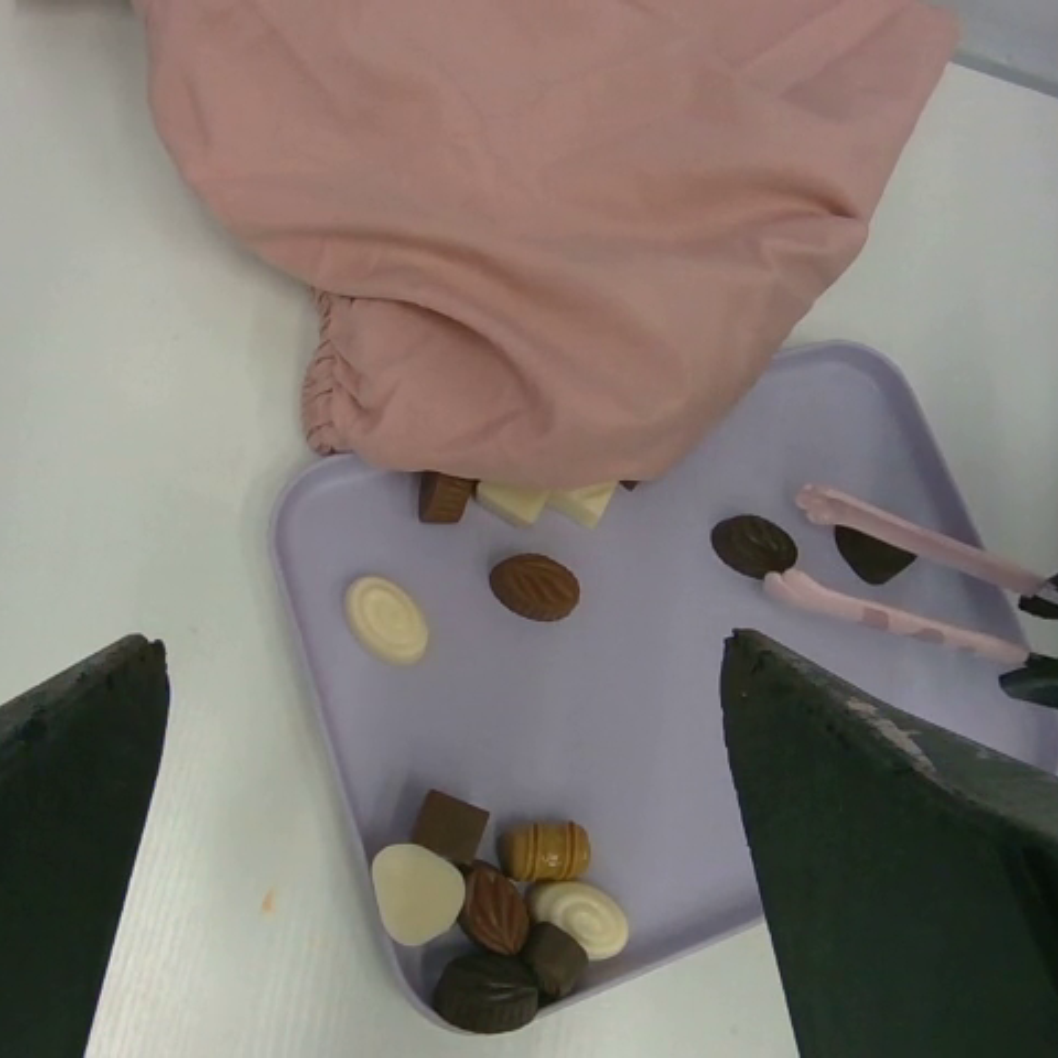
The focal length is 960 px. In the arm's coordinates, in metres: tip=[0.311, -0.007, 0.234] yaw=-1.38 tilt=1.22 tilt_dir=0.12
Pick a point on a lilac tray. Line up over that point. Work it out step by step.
Lilac tray: at (552, 717)
Spot straight below the gripper: (338, 773)
Offset right in the image ≈ 0.083 m
Offset up in the image ≈ 0.022 m
Image right, in the arm's axes = (cos(yaw), sin(yaw)) = (cos(-1.38), sin(-1.38)) = (0.190, -0.982)
Image up, in the arm's axes = (-sin(yaw), cos(yaw)) = (0.982, 0.190)
Move = offset right × image right + offset up × image up = 0.083 × (0.190, -0.982) + 0.022 × (0.982, 0.190) = (0.037, -0.077) m
Goal = tip + move = (0.311, -0.007) + (0.037, -0.077) = (0.348, -0.084) m
Distance to move = √(0.037² + (-0.077)²) = 0.085 m
Lined up before the move (within 0.02 m)? 0.085 ≥ 0.02, so no
